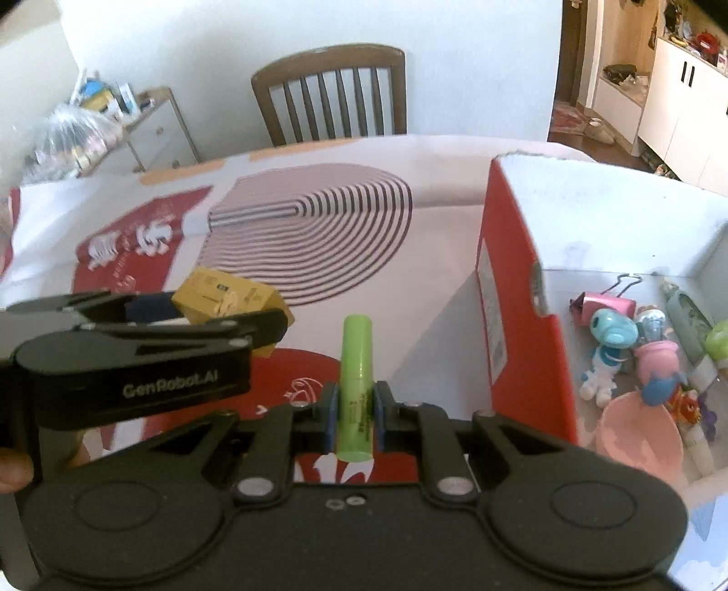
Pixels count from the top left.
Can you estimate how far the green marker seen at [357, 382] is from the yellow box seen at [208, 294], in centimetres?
About 10.5 cm
